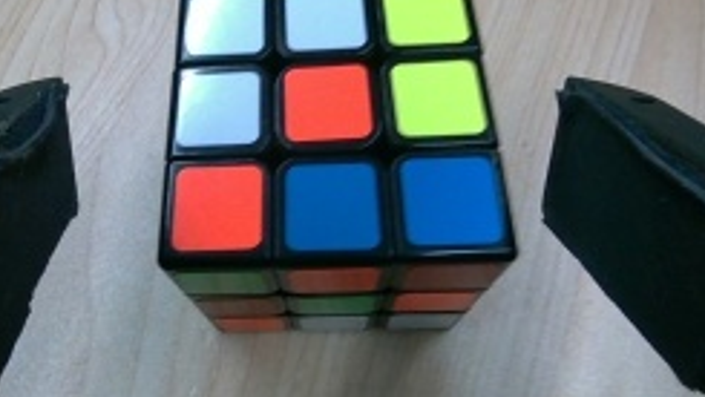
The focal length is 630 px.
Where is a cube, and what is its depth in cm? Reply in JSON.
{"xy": [335, 153], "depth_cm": 10.3}
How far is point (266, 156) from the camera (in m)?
0.104
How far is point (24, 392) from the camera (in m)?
0.144
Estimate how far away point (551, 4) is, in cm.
18.2
